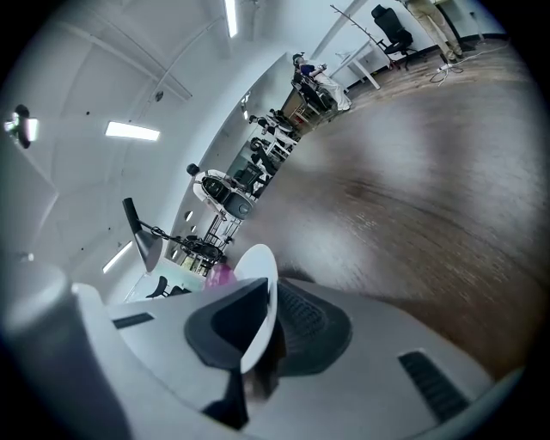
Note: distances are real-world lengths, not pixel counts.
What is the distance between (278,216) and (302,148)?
11.37 inches

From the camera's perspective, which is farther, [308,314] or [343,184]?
[343,184]

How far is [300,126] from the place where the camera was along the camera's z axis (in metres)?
4.264

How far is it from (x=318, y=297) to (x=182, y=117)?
4.262 meters

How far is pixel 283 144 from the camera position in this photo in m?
3.367

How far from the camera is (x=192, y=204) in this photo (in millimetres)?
3565

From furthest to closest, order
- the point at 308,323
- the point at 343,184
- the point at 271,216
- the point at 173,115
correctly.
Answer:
the point at 173,115
the point at 271,216
the point at 343,184
the point at 308,323

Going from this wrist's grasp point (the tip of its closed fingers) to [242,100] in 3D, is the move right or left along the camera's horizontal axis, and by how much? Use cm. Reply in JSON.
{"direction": "left", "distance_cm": 86.3}

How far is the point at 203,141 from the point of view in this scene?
2949 millimetres

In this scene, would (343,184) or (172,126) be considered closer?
(343,184)

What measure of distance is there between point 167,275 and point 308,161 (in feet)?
17.477

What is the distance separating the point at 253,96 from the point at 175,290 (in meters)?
5.333

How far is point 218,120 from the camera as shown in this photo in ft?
9.324

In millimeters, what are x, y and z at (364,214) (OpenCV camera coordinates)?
(83, -2, 105)

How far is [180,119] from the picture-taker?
2443mm

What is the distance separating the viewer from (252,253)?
0.530ft

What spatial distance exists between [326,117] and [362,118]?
370.5 centimetres

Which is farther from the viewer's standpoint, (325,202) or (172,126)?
(172,126)

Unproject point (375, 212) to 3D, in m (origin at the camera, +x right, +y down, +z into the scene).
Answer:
(0.087, -0.004, 0.096)

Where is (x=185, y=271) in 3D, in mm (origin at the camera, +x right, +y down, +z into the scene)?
(-3111, 1923, 3837)

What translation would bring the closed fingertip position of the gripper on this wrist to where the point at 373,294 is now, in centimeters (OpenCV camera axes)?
(7.3, -0.1, -4.0)

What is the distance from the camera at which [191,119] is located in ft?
8.464

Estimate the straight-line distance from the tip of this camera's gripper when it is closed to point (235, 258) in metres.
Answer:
0.328

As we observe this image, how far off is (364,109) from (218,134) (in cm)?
397.9

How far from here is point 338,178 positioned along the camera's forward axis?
0.167m

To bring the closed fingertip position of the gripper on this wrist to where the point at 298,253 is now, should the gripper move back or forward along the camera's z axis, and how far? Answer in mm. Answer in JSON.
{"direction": "forward", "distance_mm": 54}

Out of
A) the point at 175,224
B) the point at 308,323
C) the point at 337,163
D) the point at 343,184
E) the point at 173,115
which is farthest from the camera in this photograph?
the point at 175,224
